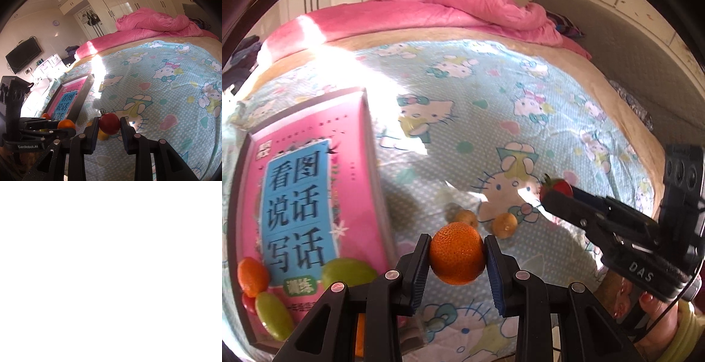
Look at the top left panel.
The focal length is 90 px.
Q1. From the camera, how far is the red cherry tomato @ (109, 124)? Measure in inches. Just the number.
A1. 4.2

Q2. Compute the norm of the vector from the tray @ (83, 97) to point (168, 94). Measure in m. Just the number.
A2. 0.255

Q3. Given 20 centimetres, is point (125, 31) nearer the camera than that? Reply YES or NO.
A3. NO.

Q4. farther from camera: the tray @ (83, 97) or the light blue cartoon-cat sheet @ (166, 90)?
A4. tray

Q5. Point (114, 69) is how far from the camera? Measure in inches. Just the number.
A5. 13.7

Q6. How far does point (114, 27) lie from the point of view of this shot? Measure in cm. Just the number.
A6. 189.4

